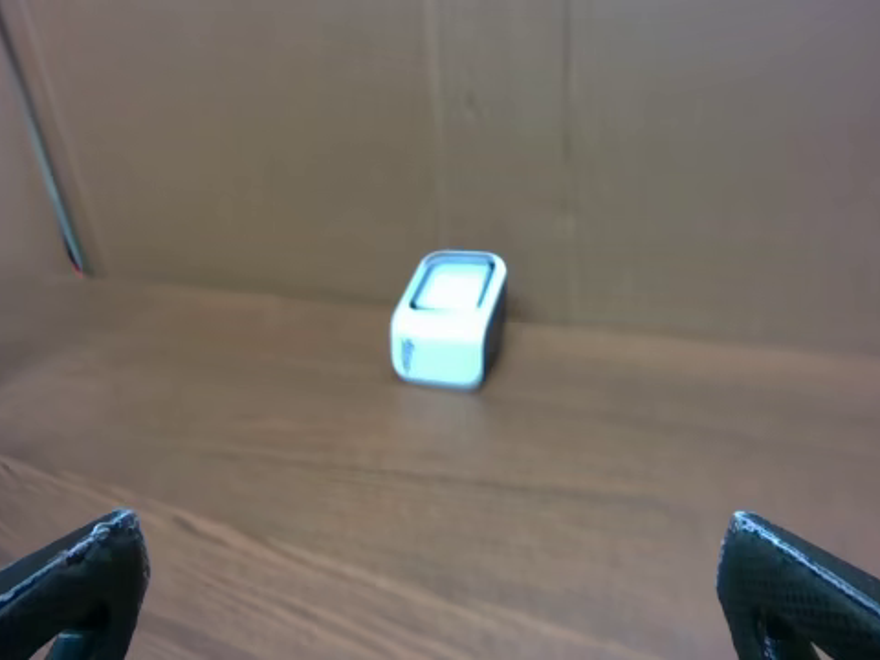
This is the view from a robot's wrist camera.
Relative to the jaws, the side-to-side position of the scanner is 1.6 cm right.
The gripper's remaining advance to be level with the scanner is 42.0 cm.
